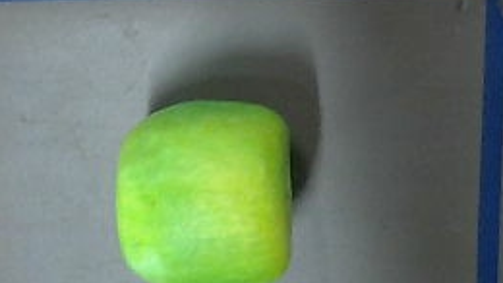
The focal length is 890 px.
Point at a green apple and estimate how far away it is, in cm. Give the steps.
Position in the image: (204, 190)
Endpoints: (117, 197), (291, 197)
Apparent size = 291 - 117 = 174 px
Physical size ≈ 6.6 cm
Distance from the camera = focal length * physical size / apparent size = 890 * 6.6 / 174 = 33.8 cm
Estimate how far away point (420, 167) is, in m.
0.405
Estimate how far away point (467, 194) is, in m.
0.408
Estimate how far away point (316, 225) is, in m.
0.413
